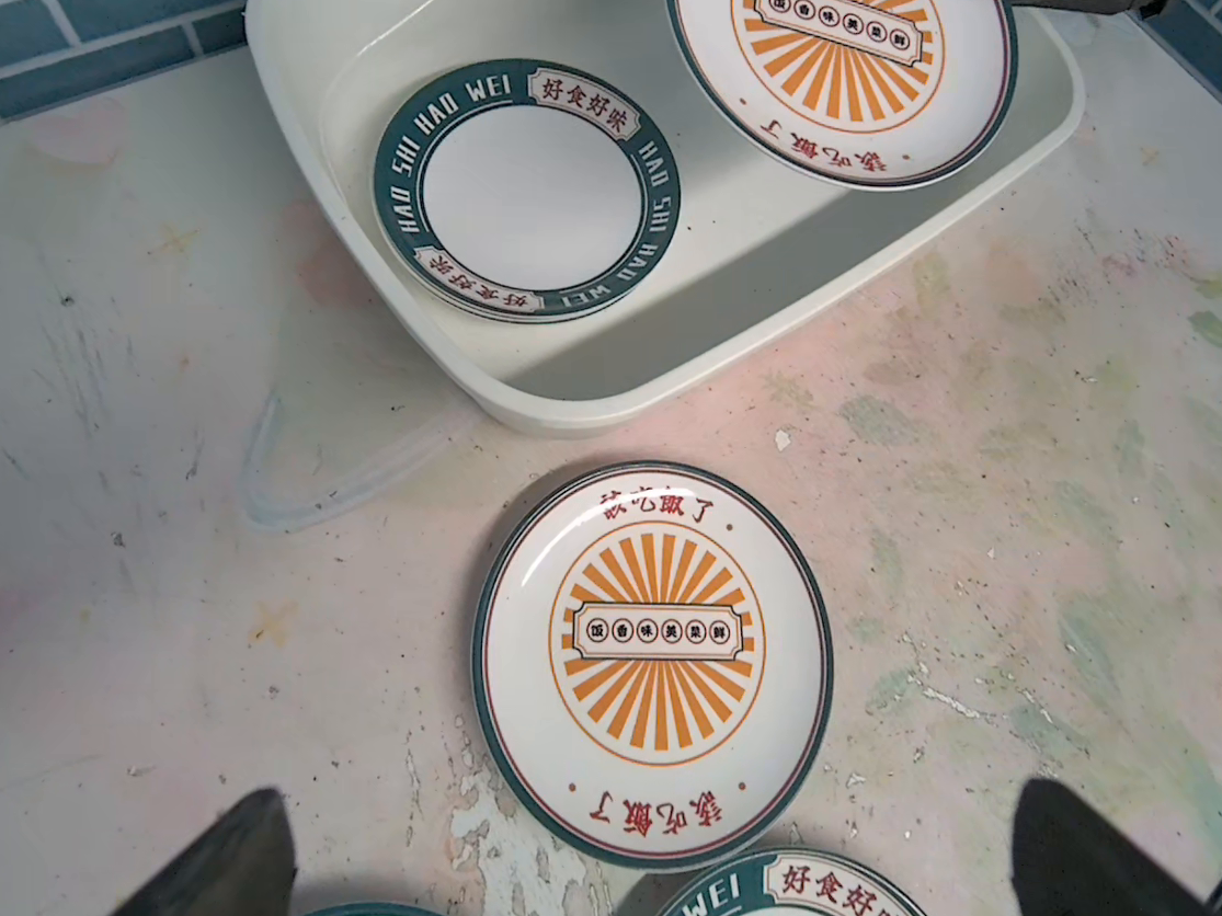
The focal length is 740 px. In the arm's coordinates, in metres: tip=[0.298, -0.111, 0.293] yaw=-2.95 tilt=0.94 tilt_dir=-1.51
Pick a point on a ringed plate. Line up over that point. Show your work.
Ringed plate: pixel (651, 633)
Spot straight below the gripper: (550, 773)
Gap right in the picture ≈ 0.047 m
Gap up in the picture ≈ 0.059 m
Picture right, in the arm's axes = (cos(yaw), sin(yaw)) = (cos(-2.95), sin(-2.95)) = (-0.982, -0.190)
Picture up, in the arm's axes = (-sin(yaw), cos(yaw)) = (0.190, -0.982)
Move = gap right × picture right + gap up × picture up = 0.047 × (-0.982, -0.190) + 0.059 × (0.190, -0.982) = (-0.035, -0.067) m
Target = tip + move = (0.298, -0.111) + (-0.035, -0.067) = (0.263, -0.178) m
Length of the move = √((-0.035)² + (-0.067)²) = 0.076 m
Lined up already (within 0.02 m)? 0.076 ≥ 0.02, so no
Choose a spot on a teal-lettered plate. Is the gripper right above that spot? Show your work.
Teal-lettered plate: pixel (527, 172)
Spot straight below the gripper: (550, 773)
Gap right in the picture ≈ -0.036 m
Gap up in the picture ≈ 0.310 m
Picture right, in the arm's axes = (cos(yaw), sin(yaw)) = (cos(-2.95), sin(-2.95)) = (-0.982, -0.190)
Picture up, in the arm's axes = (-sin(yaw), cos(yaw)) = (0.190, -0.982)
Move = gap right × picture right + gap up × picture up = -0.036 × (-0.982, -0.190) + 0.310 × (0.190, -0.982) = (0.094, -0.298) m
Target = tip + move = (0.298, -0.111) + (0.094, -0.298) = (0.392, -0.409) m
Length of the move = √(0.094² + (-0.298)²) = 0.312 m
Lined up (within 0.02 m)? 0.312 ≥ 0.02, so no
